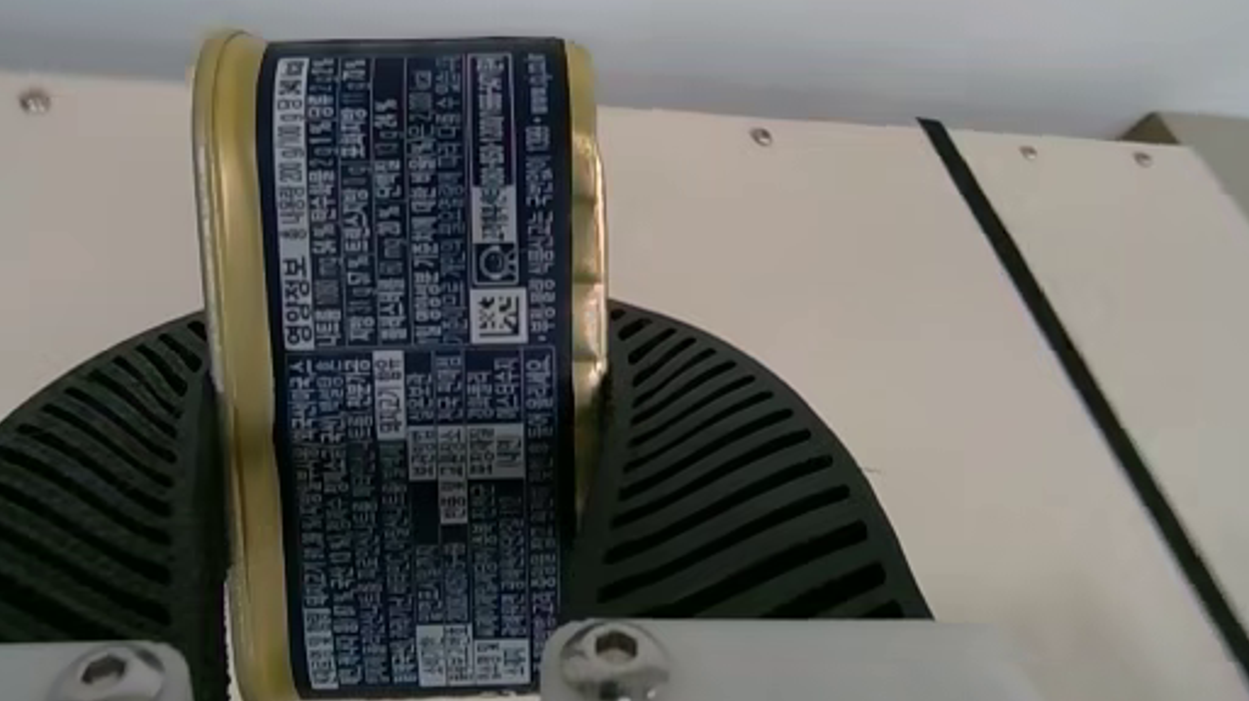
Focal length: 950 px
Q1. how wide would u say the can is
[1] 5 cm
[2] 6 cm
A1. 1

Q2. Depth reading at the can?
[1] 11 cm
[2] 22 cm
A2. 1

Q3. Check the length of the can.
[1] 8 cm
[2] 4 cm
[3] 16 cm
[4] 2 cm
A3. 1

